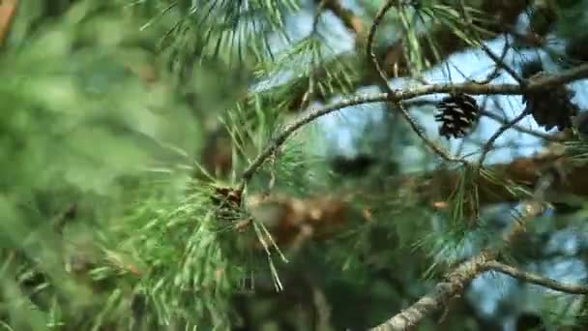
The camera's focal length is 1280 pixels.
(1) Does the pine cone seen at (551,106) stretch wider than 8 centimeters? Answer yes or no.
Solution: no
